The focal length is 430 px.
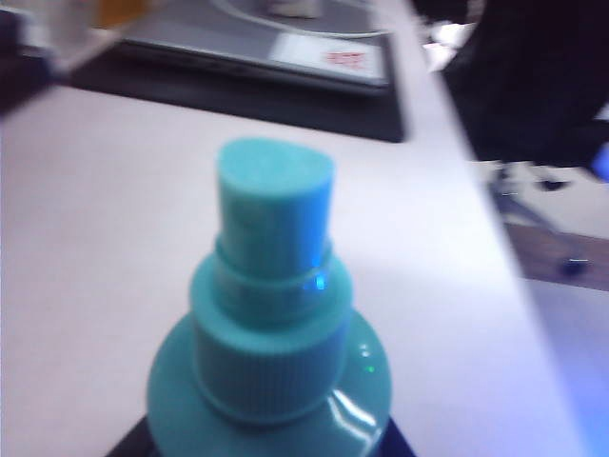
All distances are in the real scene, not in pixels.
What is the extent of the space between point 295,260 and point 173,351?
33 mm

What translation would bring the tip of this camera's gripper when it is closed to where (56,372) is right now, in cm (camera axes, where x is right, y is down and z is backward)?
(-7.8, 1.1, -5.3)

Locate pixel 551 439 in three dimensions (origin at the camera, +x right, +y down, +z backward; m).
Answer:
(0.086, 0.076, -0.156)

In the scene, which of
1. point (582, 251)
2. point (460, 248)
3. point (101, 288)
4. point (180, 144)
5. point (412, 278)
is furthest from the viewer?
point (582, 251)

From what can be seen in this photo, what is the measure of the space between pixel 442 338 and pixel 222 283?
142 millimetres

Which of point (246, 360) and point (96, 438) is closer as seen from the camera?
point (246, 360)

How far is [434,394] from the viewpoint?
163 mm

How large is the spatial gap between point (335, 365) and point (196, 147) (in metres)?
0.23

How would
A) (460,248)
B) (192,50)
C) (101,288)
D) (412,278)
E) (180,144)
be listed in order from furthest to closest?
(192,50), (180,144), (460,248), (412,278), (101,288)

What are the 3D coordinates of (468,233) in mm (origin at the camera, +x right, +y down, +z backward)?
(89, 2, -246)

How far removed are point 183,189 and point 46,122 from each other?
4.36 inches

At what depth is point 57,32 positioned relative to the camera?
1.151 ft

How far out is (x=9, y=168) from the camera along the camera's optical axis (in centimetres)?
23.0

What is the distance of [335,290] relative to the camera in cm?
7.4

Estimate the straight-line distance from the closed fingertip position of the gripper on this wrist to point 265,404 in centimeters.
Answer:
2.8

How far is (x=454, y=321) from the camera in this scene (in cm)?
19.3

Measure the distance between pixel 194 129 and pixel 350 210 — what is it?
0.12 metres

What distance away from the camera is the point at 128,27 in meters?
0.36

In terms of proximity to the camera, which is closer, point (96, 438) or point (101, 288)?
point (96, 438)

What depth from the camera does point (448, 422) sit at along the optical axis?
155 millimetres

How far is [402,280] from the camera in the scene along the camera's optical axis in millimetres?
209

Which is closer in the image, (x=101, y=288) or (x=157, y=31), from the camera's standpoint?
(x=101, y=288)

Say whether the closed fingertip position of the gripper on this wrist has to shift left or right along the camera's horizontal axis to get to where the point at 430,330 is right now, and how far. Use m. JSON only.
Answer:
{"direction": "right", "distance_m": 0.060}

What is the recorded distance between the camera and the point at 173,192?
0.773 ft

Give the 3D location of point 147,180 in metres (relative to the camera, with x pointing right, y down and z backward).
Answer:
(-0.091, -0.027, -0.241)

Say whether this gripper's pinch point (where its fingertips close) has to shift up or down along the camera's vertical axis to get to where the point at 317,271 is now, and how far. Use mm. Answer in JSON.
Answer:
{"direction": "up", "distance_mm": 31}

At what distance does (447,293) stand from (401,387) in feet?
0.20
